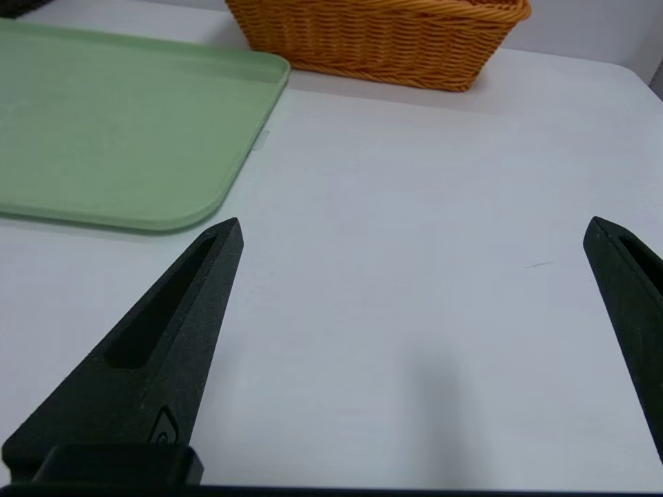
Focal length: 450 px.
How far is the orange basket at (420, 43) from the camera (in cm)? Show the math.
Real size ≈ 23.6 cm
Opposite edges: (250, 45), (498, 45)
Size in the image = 498 − 250 = 248 px
Depth = focal length × real size ÷ size in the image = 450 × 23.6 ÷ 248 = 42.8 cm
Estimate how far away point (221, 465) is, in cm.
16.7
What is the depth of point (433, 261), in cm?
26.1
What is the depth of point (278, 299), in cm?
22.9
